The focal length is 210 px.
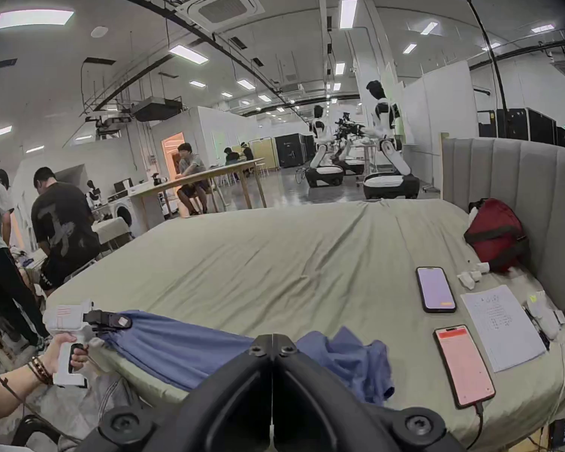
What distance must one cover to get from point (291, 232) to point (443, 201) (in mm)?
843

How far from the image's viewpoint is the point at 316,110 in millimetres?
3615

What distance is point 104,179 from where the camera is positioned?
5570mm

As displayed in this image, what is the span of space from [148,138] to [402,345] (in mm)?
9192

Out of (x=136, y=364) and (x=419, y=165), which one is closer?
(x=136, y=364)

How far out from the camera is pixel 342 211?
1035mm

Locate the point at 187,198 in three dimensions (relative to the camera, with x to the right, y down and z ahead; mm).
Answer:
(-1547, -478, 3251)

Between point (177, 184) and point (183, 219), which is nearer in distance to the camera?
point (183, 219)

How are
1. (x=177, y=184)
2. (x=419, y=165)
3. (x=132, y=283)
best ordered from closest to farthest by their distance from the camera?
(x=132, y=283) < (x=177, y=184) < (x=419, y=165)

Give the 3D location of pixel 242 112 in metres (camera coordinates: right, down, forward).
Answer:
(-1.638, -4.868, 8.233)

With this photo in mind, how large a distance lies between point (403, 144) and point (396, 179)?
3.881ft

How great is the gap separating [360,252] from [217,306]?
0.442m

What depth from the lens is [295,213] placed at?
1132 mm

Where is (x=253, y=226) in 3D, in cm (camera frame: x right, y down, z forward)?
(-14.3, 0.3, 103.1)

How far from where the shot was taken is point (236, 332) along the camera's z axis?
1.293ft

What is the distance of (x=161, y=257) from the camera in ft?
2.818

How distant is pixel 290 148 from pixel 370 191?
6353mm

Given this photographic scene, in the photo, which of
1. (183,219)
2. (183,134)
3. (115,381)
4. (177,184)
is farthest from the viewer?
(183,134)

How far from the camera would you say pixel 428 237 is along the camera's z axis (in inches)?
24.83

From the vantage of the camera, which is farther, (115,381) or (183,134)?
(183,134)

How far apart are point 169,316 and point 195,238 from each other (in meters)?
0.617

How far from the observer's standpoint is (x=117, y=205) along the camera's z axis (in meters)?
2.513

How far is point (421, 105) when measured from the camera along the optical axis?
252.8 cm
